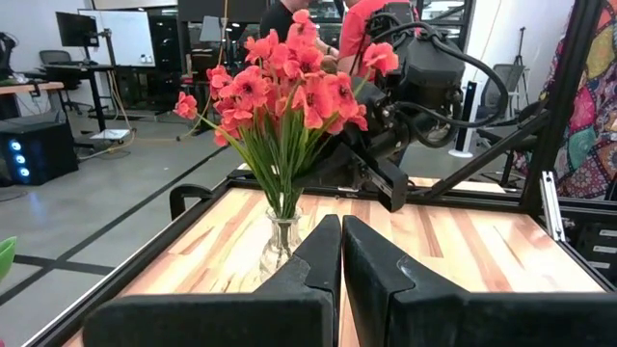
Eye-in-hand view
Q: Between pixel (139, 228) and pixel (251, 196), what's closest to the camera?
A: pixel (251, 196)
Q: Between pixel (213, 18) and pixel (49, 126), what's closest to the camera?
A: pixel (49, 126)
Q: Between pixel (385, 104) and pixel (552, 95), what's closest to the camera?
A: pixel (385, 104)
